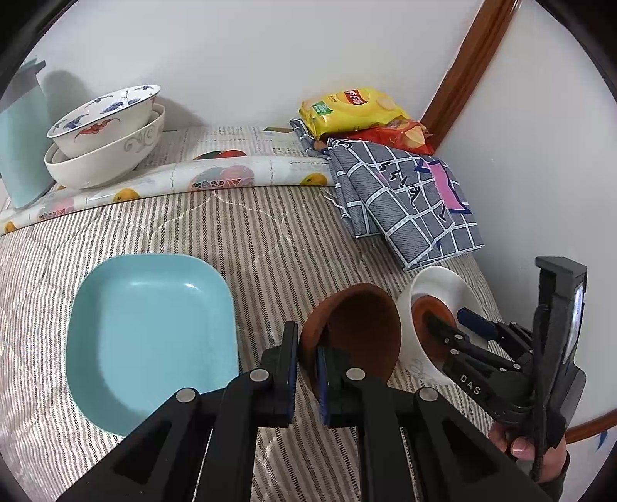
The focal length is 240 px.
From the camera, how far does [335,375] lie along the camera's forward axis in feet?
0.26

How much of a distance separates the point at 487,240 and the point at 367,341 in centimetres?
49.5

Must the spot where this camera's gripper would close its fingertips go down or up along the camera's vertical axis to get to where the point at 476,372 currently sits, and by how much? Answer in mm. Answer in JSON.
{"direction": "down", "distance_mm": 36}

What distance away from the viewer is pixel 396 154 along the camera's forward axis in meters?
0.30

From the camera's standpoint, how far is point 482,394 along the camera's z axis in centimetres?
10.8

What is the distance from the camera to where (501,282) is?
39.6cm

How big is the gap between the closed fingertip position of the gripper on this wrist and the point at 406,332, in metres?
0.10

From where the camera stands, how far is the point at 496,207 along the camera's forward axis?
0.38m

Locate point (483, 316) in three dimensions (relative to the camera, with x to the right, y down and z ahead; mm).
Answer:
(200, 54, 208)

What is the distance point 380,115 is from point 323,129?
0.11 metres

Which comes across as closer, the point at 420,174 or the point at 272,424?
the point at 272,424

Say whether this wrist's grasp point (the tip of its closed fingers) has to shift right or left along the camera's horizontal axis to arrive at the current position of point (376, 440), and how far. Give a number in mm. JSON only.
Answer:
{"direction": "right", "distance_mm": 18}

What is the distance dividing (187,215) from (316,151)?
0.23 meters

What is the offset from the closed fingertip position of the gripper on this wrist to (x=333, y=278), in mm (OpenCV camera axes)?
(31, -25, 119)

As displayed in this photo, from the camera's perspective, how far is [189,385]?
14.8cm

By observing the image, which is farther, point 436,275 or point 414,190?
point 414,190

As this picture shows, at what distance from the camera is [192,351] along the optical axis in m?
0.16

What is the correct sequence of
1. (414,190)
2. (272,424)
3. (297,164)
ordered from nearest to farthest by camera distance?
(272,424) < (297,164) < (414,190)

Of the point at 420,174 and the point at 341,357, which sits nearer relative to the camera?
the point at 341,357

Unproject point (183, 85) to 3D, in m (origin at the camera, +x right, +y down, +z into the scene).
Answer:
(-0.204, -0.306, 0.269)

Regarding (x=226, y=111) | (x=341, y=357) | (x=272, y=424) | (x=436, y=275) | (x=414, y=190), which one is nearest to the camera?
(x=272, y=424)

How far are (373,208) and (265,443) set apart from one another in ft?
0.84

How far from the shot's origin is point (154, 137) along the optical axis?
223mm

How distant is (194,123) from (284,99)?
0.17 metres

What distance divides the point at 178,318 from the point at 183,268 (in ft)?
0.13

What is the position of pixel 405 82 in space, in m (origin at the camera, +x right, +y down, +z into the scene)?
(0.223, -0.414, 0.370)

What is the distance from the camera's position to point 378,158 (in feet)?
0.95
